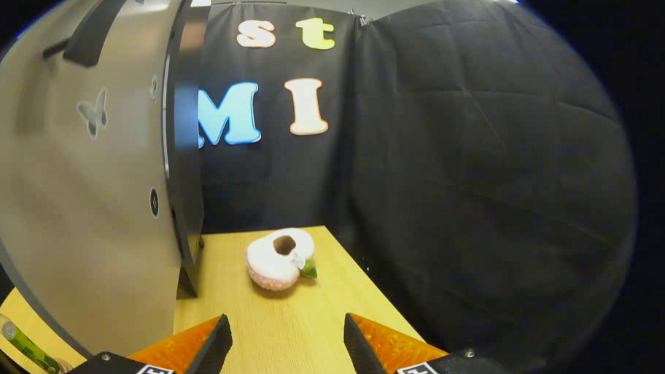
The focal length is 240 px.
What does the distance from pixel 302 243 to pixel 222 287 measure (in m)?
0.224

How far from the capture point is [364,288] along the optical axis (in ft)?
1.682

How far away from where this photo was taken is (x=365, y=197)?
36.20 inches

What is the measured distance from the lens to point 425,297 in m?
0.667

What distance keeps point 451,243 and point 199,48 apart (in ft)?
3.122

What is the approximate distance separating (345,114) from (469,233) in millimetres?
715

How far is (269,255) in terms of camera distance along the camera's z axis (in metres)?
0.459

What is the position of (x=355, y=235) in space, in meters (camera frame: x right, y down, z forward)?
(0.103, 0.232, 0.988)

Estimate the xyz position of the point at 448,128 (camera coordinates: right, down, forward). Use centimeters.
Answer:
(37.0, -21.3, 65.1)

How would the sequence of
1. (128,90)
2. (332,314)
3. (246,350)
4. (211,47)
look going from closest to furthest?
1. (128,90)
2. (246,350)
3. (332,314)
4. (211,47)

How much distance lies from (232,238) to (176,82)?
541 millimetres

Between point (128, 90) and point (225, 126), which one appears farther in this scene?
point (225, 126)

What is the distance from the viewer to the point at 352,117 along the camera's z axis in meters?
0.986

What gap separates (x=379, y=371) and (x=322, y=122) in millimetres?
955

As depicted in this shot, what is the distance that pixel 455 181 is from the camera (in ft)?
2.091

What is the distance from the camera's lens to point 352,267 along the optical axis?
593mm

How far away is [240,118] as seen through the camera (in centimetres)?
80.7

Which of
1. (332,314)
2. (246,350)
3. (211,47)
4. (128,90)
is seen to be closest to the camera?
(128,90)

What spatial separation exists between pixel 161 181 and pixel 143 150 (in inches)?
3.34

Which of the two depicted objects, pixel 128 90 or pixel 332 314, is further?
pixel 332 314

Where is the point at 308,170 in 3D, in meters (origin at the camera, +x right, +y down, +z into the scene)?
(-0.095, -0.076, 0.926)

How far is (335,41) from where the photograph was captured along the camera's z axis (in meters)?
0.966

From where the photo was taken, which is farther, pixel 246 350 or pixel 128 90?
pixel 246 350
